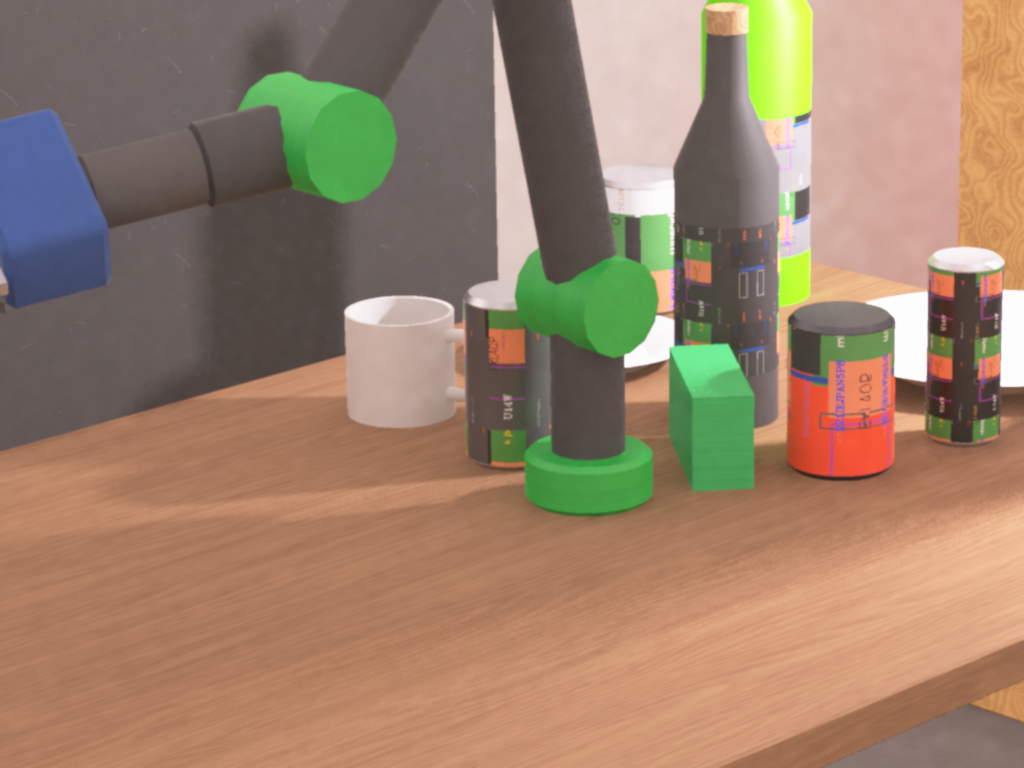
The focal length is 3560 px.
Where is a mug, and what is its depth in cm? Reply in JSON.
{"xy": [401, 361], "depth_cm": 255.8}
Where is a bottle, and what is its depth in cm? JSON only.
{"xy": [729, 218], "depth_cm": 250.6}
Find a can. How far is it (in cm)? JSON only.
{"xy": [964, 347], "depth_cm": 248.1}
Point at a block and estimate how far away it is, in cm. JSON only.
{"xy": [711, 417], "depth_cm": 241.1}
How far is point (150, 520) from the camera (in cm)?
238.7
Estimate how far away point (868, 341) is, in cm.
241.1
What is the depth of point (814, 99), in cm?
533.7
